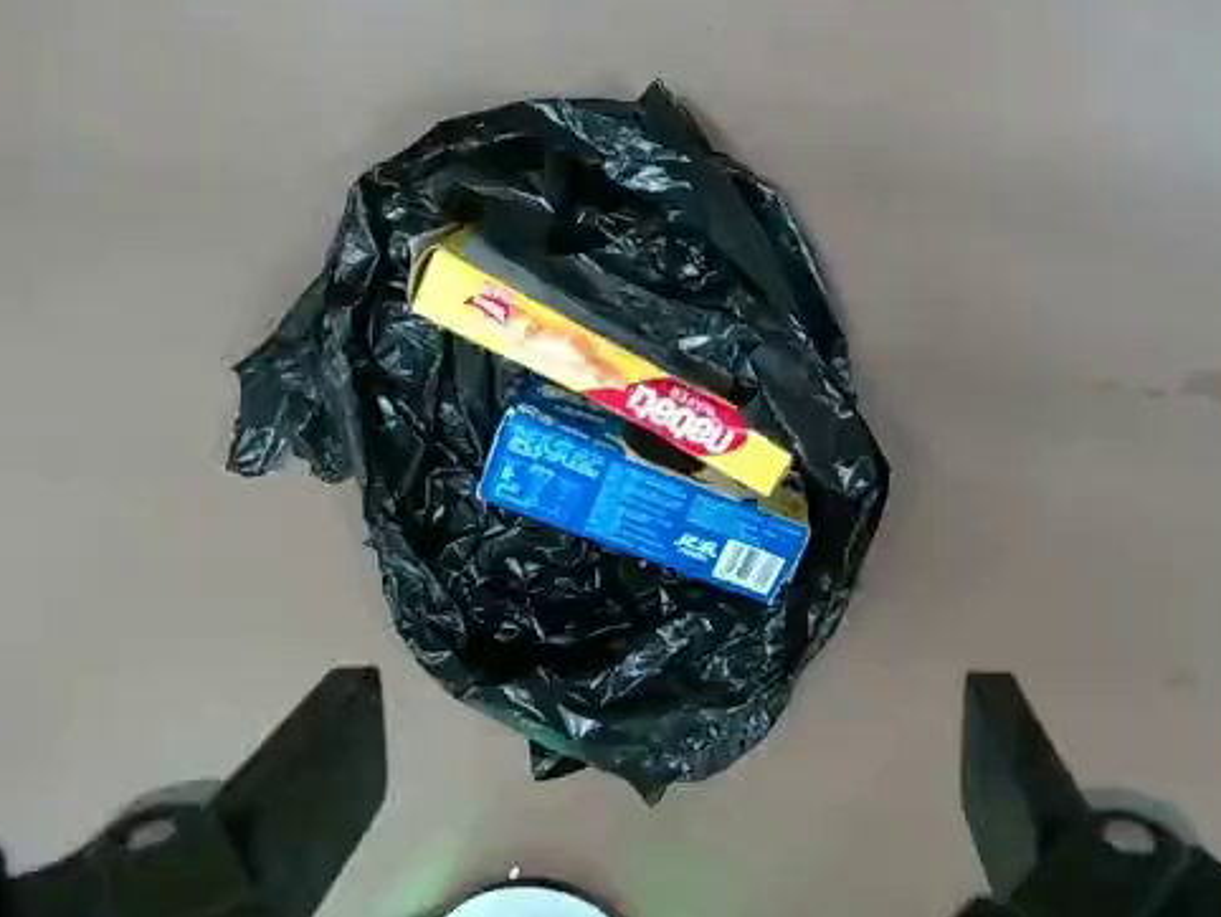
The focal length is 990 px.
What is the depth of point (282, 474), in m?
0.59
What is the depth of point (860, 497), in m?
0.52
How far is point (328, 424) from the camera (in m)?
0.57
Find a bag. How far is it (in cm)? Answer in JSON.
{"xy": [639, 672], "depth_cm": 57.1}
